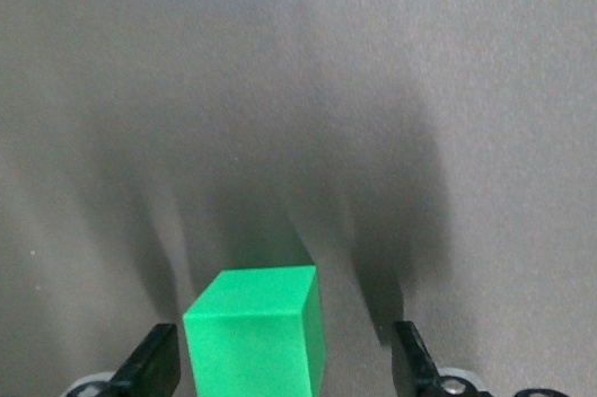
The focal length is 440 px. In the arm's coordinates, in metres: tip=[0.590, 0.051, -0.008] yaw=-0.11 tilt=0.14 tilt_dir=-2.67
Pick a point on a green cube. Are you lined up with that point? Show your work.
Green cube: at (254, 345)
Going straight down, the gripper lands at: (286, 357)
Gap right in the image ≈ -0.002 m
Gap up in the image ≈ 0.026 m
Image right, in the arm's axes = (cos(yaw), sin(yaw)) = (cos(-0.11), sin(-0.11)) = (0.994, -0.110)
Image up, in the arm's axes = (-sin(yaw), cos(yaw)) = (0.110, 0.994)
Move = gap right × image right + gap up × image up = -0.002 × (0.994, -0.110) + 0.026 × (0.110, 0.994) = (0.001, 0.026) m
New position = tip + move = (0.590, 0.051) + (0.001, 0.026) = (0.591, 0.077) m
Distance to move = √(0.001² + 0.026²) = 0.026 m
Lined up (within 0.02 m)? 0.026 ≥ 0.02, so no
